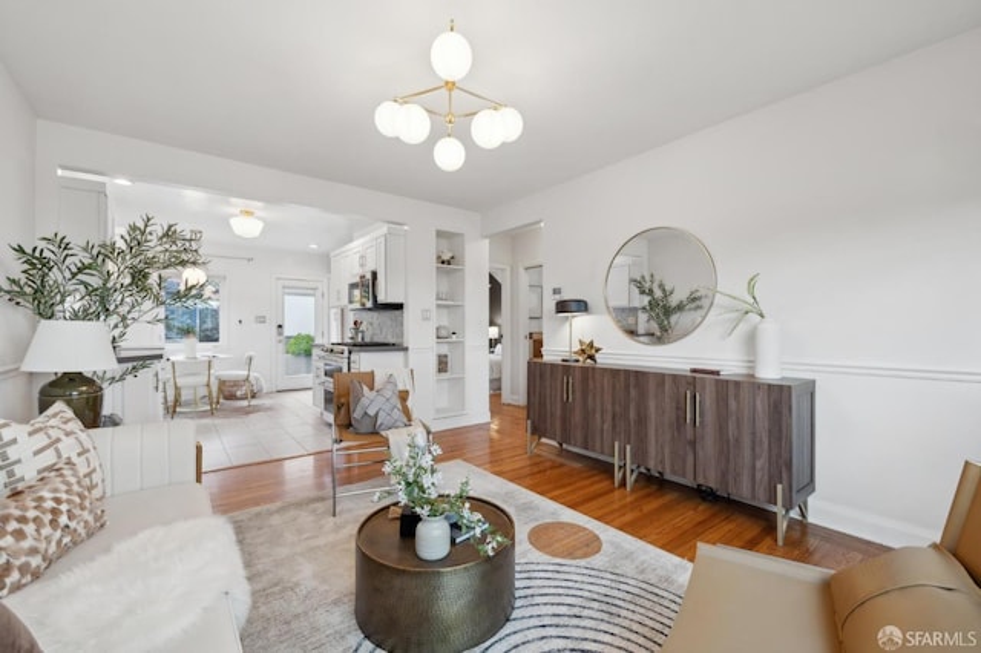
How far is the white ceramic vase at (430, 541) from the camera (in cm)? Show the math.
Edge pixels: (432, 517), (432, 561)
True span ≈ 16.8 cm
Span in pixels = 561 − 517 = 44 px
Focal length ≈ 410 px
Depth = focal length × true span / span in pixels = 410 × 16.8 / 44 = 156.5 cm
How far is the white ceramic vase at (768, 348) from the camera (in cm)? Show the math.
Edge pixels: (768, 318), (768, 379)
True span ≈ 39.0 cm
Span in pixels = 379 − 318 = 61 px
Depth = focal length × true span / span in pixels = 410 × 39.0 / 61 = 262.1 cm
